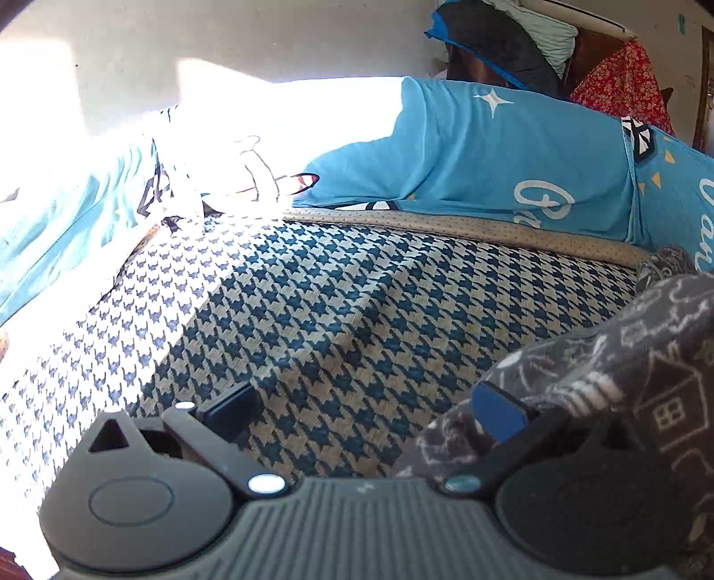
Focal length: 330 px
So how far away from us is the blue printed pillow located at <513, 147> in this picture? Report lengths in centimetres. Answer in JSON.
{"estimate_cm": 32.8}

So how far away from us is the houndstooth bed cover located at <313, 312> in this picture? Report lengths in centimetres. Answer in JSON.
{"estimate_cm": 28.2}

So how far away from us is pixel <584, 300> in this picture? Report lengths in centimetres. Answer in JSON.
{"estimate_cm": 27.3}

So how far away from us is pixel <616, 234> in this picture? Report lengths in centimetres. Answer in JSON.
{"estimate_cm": 32.4}

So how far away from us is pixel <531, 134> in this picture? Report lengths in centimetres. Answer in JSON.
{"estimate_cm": 31.5}

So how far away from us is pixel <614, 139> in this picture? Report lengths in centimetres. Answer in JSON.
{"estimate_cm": 28.0}

